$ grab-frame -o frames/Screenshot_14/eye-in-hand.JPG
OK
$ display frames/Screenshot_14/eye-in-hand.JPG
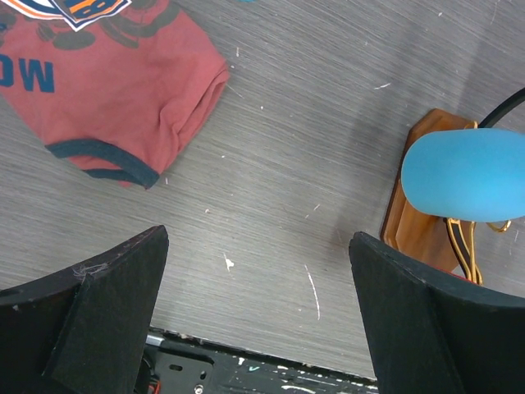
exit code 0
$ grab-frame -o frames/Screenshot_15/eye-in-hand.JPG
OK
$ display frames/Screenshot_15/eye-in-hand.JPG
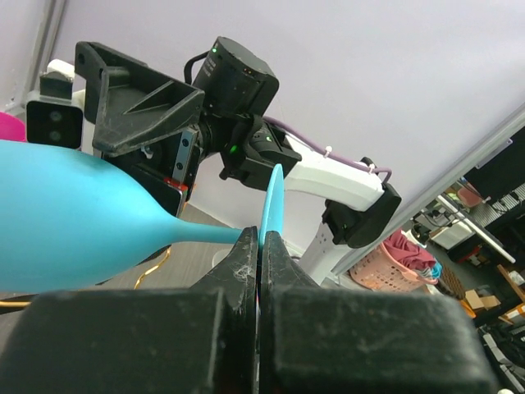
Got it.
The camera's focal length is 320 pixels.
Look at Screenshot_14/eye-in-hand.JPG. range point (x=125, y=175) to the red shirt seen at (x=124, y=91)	8.2cm.
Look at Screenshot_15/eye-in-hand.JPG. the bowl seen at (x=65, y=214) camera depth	14.6cm.
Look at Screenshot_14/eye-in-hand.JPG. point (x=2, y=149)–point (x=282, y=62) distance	31.2cm.
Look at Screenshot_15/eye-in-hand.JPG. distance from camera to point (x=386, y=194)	47.5cm.
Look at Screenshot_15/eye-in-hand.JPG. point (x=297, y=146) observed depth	39.5cm.
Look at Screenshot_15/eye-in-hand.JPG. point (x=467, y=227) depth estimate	104.9cm.
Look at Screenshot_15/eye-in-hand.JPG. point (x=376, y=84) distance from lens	75.4cm.
